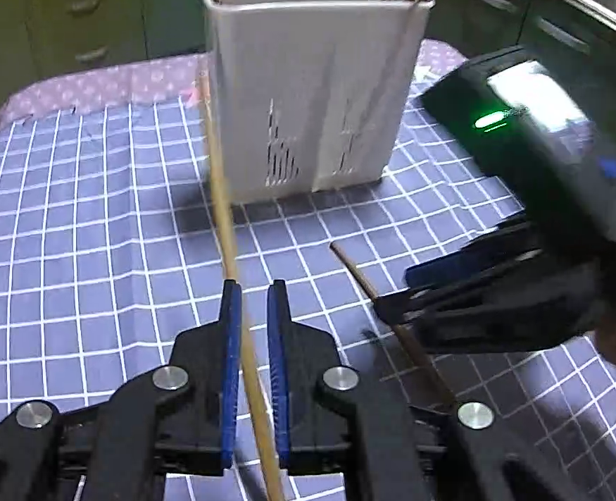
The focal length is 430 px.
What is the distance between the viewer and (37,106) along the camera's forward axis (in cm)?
38.8

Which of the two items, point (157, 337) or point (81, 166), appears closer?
point (157, 337)

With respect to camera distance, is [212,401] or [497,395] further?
[497,395]

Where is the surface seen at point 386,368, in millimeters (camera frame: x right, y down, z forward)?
(49, 73, 259)

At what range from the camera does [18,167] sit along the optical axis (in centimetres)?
32.8

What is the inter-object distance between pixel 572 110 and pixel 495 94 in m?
0.051

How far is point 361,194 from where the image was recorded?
349mm

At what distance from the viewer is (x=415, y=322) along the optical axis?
0.178m

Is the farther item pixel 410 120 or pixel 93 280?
pixel 410 120

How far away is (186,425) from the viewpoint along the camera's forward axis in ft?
0.238

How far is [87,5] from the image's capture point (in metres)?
1.291

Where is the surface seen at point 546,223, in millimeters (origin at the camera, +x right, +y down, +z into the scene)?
(83, -6, 135)

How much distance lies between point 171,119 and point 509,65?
0.323 meters

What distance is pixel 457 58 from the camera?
1.752 feet

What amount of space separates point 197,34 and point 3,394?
6.057 feet

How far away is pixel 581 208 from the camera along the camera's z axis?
12.3cm

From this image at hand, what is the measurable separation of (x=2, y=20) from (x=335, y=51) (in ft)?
5.149

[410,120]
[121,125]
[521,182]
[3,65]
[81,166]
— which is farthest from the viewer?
[3,65]

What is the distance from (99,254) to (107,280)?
0.081 feet

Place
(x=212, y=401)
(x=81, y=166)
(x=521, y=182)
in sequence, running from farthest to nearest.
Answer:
1. (x=81, y=166)
2. (x=521, y=182)
3. (x=212, y=401)

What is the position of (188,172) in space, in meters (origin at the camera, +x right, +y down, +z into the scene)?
(-0.099, -0.064, 0.345)

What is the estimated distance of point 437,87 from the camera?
14.1 centimetres

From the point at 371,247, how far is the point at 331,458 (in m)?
0.251
